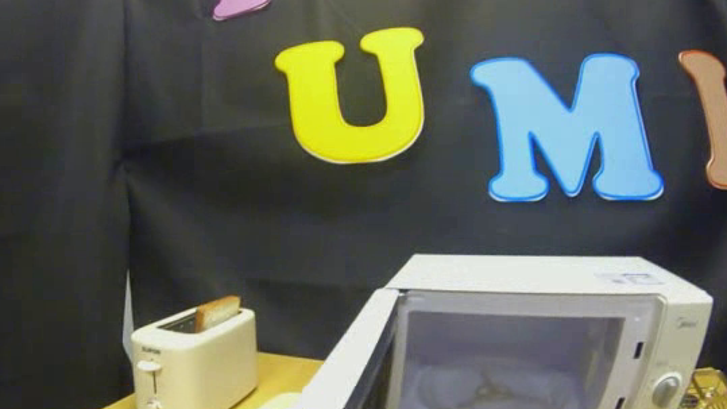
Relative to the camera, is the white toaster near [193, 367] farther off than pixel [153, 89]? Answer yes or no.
no

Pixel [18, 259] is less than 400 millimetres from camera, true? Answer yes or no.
no

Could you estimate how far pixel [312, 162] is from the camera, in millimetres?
~910 millimetres

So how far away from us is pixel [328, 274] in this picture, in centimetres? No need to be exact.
~89 centimetres

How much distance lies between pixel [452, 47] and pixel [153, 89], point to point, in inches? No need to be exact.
~29 inches

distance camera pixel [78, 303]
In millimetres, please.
~798 millimetres

